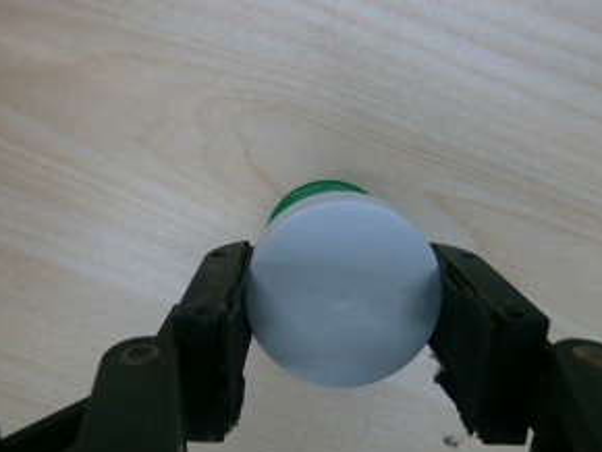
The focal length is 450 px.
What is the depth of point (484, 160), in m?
0.149
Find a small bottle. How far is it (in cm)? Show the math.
Position in the image: (345, 285)
Edge pixels: (256, 245), (430, 332)
Apparent span = sqrt((430 - 256)^2 + (332 - 245)^2) = 195 px
Actual span: about 3.9 cm
Depth = focal length * actual span / apparent span = 450 * 3.9 / 195 = 9.0 cm
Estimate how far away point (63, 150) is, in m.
0.153
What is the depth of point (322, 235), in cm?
8.6
